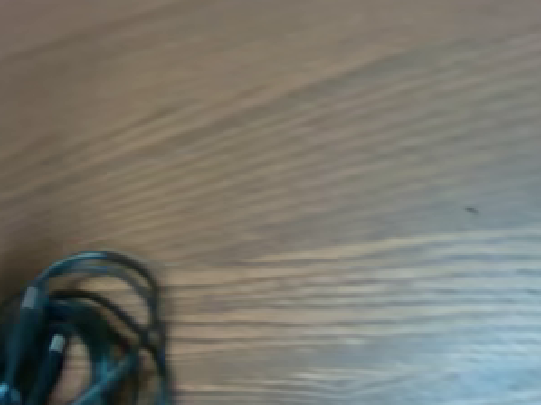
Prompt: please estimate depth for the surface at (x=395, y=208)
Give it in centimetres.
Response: 31.7 centimeters.

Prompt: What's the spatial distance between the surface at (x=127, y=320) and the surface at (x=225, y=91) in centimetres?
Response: 16.2 centimeters.

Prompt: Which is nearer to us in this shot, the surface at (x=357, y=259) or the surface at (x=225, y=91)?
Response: The surface at (x=357, y=259).

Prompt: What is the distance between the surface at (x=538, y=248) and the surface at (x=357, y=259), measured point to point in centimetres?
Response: 9.3 centimeters.

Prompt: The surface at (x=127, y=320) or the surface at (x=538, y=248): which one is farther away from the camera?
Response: The surface at (x=127, y=320).

